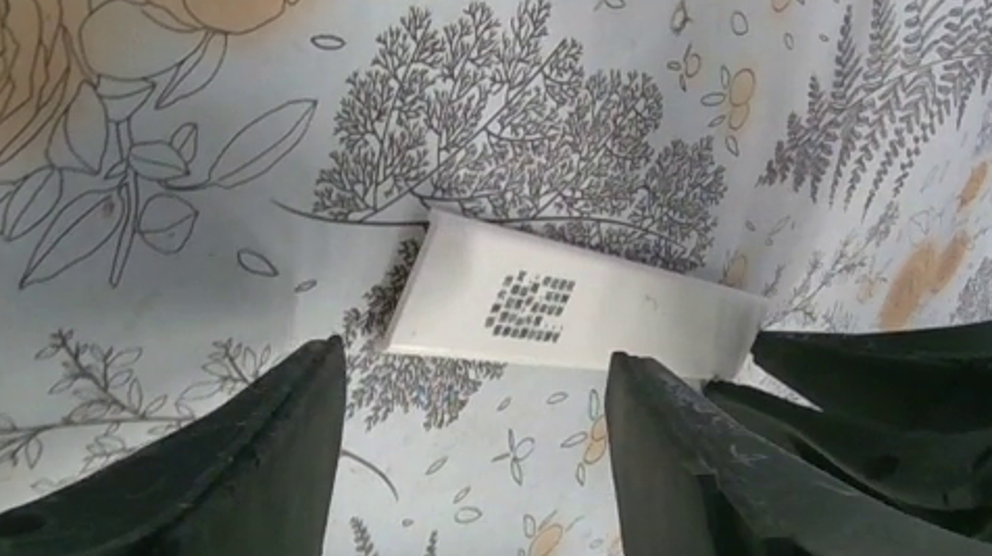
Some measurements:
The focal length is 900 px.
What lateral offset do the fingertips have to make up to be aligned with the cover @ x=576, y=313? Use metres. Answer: Right 0.021 m.
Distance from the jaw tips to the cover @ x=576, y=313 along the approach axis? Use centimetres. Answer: 4.1 cm.
